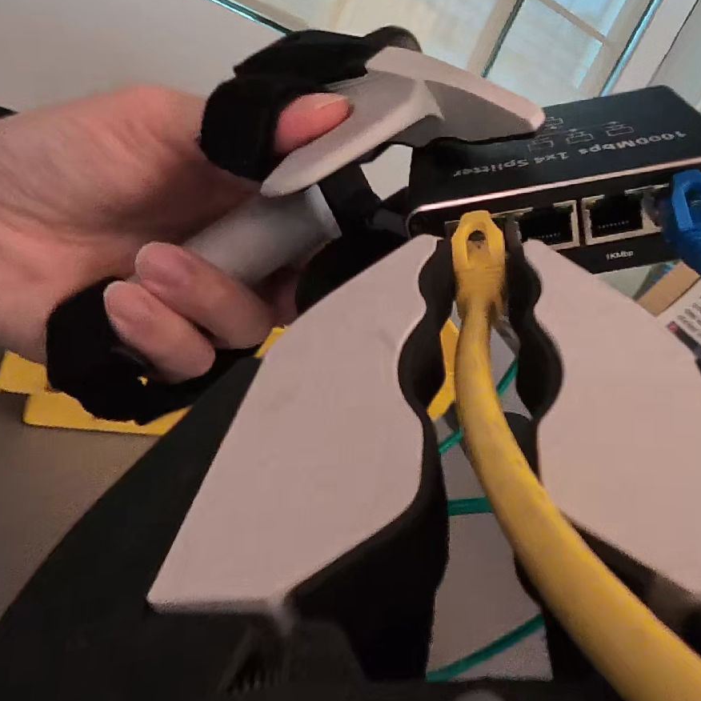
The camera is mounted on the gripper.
1. Is pixel (222, 34) nearer to the camera than pixel (245, 554), or the other way round?
pixel (245, 554)
2. What's the range from the camera to pixel (103, 533), in cm? Just the number.
8.0
3. What's the front-to-back distance from pixel (564, 554) to pixel (566, 366), relative to the camera, in cm? Just the number.
2.3
